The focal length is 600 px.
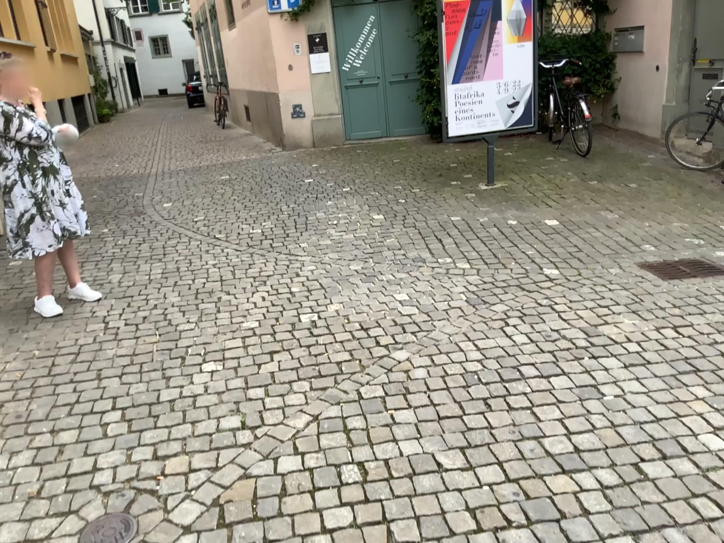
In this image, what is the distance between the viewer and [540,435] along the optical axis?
243 cm

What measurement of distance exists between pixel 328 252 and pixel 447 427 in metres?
2.58

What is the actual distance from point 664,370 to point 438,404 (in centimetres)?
113

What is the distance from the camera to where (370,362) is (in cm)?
309

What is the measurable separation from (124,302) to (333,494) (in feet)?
8.04

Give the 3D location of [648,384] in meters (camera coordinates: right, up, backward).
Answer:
(1.34, -0.52, -2.75)

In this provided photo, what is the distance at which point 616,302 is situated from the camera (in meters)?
3.65

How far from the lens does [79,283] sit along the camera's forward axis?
409 centimetres

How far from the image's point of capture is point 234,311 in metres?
3.79

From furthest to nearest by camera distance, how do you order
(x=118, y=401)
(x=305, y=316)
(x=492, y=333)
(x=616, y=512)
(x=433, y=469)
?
(x=305, y=316) → (x=492, y=333) → (x=118, y=401) → (x=433, y=469) → (x=616, y=512)

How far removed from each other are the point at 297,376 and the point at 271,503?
0.91 m

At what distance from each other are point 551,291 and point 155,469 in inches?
104

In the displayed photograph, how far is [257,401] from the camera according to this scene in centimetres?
278

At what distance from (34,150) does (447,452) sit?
296cm

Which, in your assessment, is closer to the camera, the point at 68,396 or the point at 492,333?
the point at 68,396

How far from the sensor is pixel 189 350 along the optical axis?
329 cm

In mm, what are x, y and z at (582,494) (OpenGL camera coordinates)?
(795, -782, -2100)

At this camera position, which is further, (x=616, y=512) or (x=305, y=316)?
(x=305, y=316)

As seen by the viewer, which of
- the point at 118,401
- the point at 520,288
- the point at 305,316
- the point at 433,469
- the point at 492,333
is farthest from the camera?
the point at 520,288

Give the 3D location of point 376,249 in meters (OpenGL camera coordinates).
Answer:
(0.17, 0.19, -4.89)

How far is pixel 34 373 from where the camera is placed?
313 cm

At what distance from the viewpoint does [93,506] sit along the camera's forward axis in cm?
216

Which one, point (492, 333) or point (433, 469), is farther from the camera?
point (492, 333)
